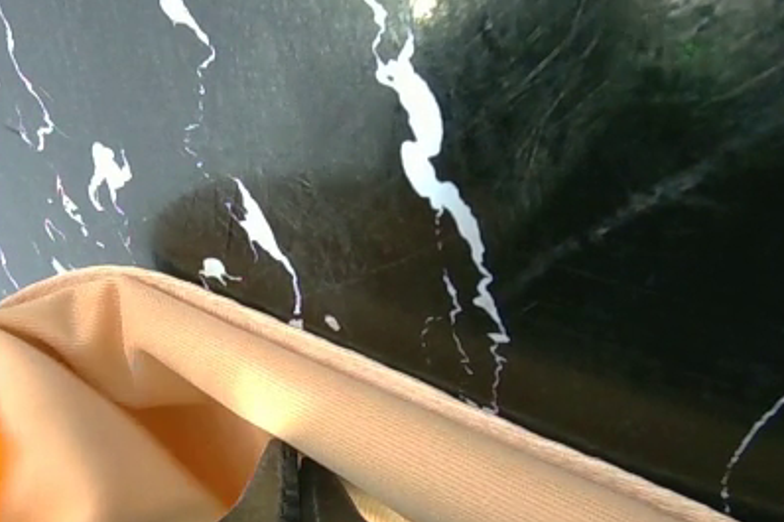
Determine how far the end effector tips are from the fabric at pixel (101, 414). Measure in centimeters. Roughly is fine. 4 cm
